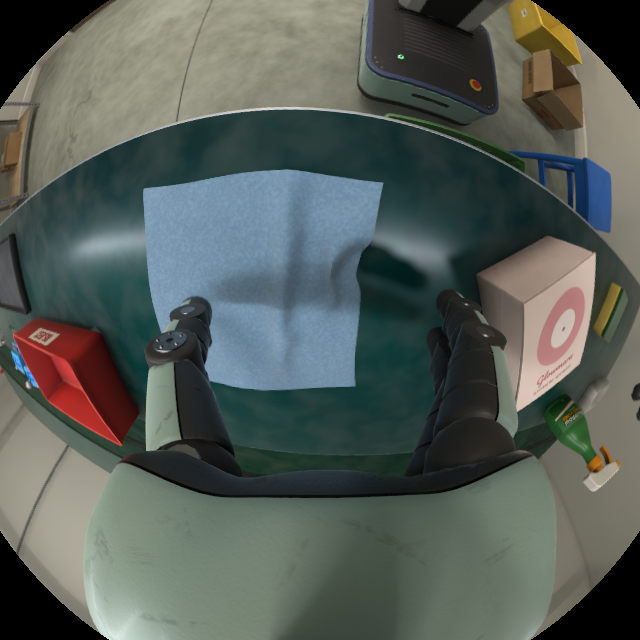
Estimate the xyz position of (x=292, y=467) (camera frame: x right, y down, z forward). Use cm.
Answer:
(-4.7, 25.1, 33.6)

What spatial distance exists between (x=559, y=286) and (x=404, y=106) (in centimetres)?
89.6

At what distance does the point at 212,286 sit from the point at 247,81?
102.9 cm

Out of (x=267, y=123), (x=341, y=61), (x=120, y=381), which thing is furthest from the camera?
(x=341, y=61)

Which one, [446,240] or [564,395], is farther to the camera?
[564,395]

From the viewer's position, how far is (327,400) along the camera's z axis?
239 mm

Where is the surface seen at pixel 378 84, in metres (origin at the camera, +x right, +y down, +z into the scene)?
(0.186, -0.750, 0.443)

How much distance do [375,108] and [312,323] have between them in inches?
37.56

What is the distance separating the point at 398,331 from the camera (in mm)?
198

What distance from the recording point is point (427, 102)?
18.85 inches

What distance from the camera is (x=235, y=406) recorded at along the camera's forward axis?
0.249 m

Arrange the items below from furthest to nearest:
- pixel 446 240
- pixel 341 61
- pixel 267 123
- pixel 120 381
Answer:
1. pixel 341 61
2. pixel 120 381
3. pixel 446 240
4. pixel 267 123

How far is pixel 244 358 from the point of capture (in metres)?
0.212

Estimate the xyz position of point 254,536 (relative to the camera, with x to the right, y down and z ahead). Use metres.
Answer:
(-0.008, 0.026, 0.018)

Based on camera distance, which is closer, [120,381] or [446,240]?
[446,240]

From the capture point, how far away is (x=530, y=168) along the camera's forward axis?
634 mm

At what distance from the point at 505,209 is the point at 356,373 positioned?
21.2cm

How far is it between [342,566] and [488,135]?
1.291 meters

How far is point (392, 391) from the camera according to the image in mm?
234

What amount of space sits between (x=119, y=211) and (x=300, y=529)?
25.5 cm

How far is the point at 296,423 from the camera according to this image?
260mm

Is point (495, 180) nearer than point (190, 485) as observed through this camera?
No

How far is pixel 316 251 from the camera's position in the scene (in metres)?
0.165
